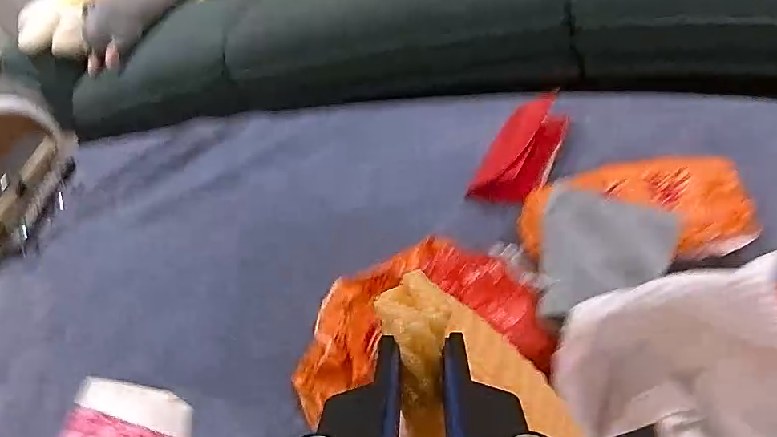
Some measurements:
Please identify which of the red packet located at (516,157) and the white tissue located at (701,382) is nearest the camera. the white tissue
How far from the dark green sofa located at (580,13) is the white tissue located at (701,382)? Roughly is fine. 70 centimeters
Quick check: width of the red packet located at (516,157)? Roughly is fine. 5 centimeters
